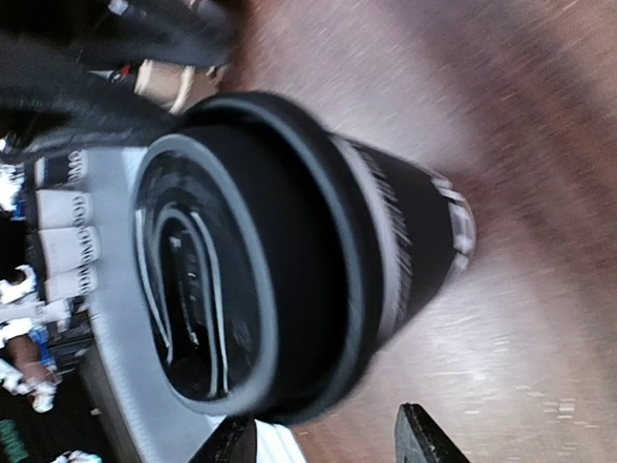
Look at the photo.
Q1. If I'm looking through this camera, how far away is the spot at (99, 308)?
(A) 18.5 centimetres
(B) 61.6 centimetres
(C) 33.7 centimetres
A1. (B) 61.6 centimetres

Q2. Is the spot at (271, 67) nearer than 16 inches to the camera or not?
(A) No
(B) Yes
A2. (B) Yes

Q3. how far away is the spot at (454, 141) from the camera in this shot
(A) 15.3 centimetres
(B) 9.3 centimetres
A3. (A) 15.3 centimetres

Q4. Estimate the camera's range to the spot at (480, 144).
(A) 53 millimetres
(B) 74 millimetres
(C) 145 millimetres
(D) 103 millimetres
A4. (C) 145 millimetres

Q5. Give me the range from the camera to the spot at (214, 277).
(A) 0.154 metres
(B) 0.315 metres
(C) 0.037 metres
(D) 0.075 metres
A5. (D) 0.075 metres

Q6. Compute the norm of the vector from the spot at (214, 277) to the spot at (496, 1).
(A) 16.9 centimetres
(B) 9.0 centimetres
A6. (A) 16.9 centimetres

